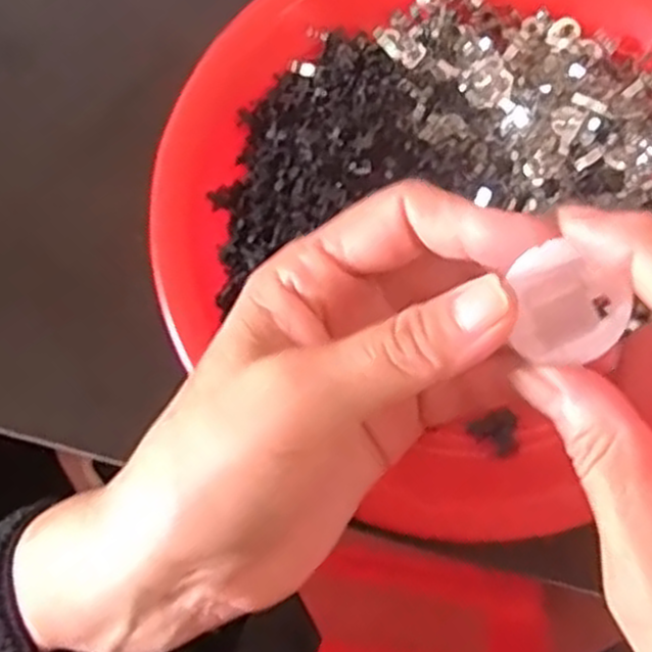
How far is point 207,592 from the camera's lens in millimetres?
222

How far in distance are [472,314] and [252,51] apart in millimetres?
179

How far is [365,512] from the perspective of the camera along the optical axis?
28.0 centimetres

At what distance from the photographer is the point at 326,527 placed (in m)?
0.232

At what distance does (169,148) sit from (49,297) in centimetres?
12.7

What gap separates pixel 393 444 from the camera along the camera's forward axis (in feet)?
0.799

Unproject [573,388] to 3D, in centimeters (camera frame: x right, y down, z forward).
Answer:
(6.1, 1.5, 19.6)

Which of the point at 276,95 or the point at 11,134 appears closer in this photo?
the point at 276,95

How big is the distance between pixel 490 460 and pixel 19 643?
0.155 m

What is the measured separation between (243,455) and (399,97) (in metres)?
0.169

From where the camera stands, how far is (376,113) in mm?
306

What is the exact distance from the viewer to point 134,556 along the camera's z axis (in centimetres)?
21.6

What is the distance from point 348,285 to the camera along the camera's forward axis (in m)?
0.221

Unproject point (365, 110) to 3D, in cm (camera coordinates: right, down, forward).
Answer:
(1.6, -8.3, 30.7)

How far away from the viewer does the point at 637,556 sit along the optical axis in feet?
0.590

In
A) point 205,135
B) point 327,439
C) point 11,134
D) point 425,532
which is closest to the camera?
point 327,439

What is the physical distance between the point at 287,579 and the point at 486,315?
94 mm

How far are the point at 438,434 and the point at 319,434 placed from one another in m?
0.111

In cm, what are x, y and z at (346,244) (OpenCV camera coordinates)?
(0.6, -2.3, 22.1)

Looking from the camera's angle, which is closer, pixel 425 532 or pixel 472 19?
pixel 425 532

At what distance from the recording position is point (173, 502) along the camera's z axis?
8.23 inches

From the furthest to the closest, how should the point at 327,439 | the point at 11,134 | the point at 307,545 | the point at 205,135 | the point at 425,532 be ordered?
the point at 11,134 > the point at 205,135 > the point at 425,532 > the point at 307,545 > the point at 327,439

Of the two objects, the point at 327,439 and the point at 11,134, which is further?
the point at 11,134
